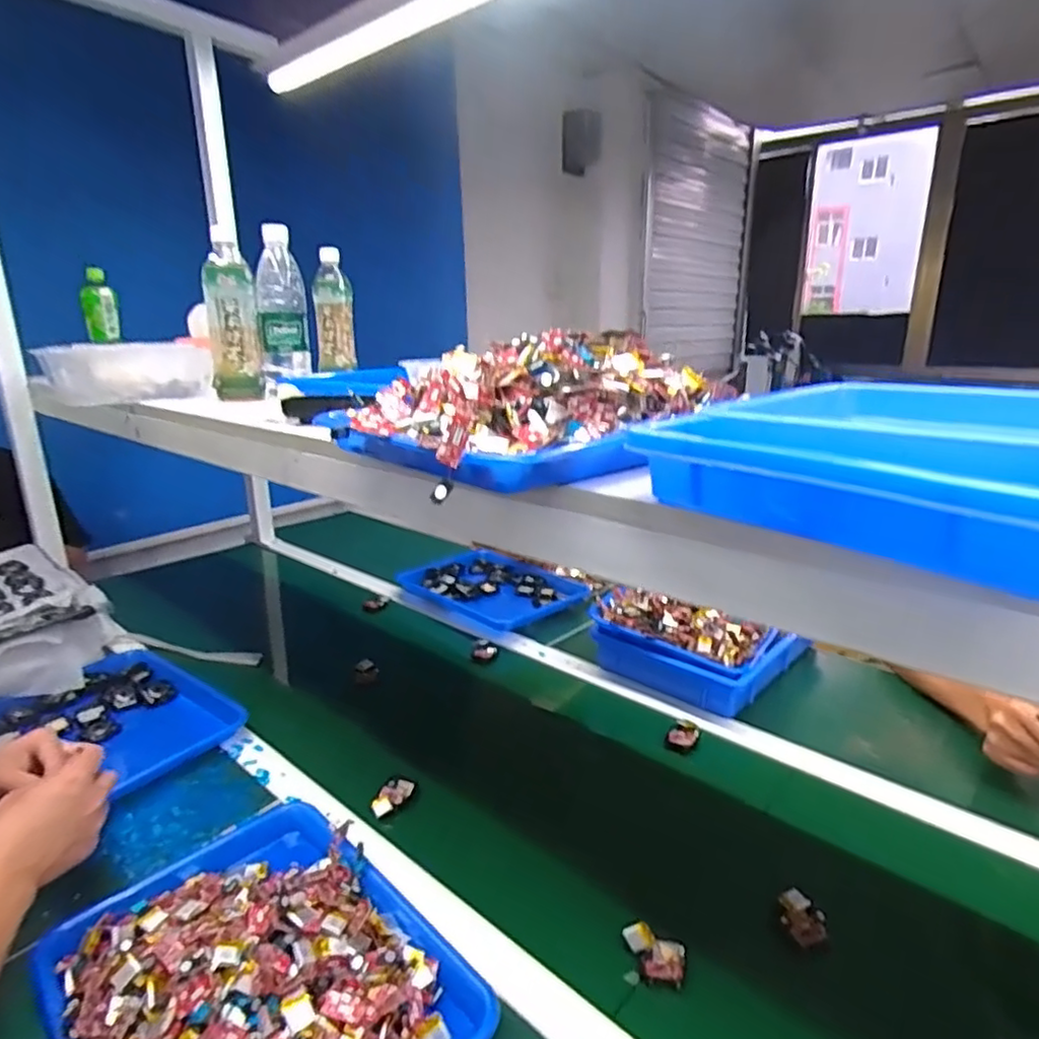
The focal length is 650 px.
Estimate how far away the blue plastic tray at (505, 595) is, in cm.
128.2
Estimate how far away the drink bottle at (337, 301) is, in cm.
109.4
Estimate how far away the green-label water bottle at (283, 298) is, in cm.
89.4
